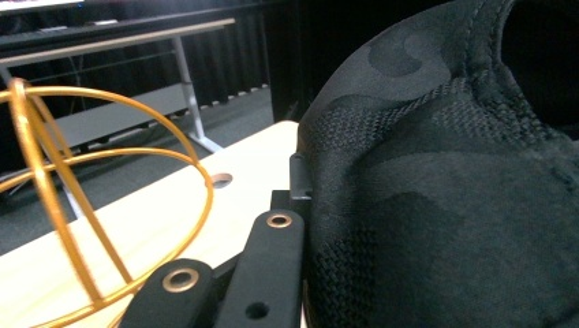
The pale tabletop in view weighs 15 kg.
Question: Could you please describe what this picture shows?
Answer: A close-up view past black gripper parts shows dark patterned fabric on the right and a curved wire frame on a pale tabletop, with a grey floor and another table behind.

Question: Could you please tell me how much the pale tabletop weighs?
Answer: The pale tabletop weighs 15 kg.

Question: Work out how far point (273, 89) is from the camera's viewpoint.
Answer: 157.2cm

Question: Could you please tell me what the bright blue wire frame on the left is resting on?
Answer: The wire frame on the left is actually yellow-orange rather than blue, and it appears to be on a light wooden tabletop.

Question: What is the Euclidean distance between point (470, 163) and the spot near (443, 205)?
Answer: 1.1cm

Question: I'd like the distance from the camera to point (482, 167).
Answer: 6.1cm

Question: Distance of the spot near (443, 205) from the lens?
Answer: 6.0cm

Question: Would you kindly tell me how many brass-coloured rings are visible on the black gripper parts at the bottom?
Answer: Two rings.

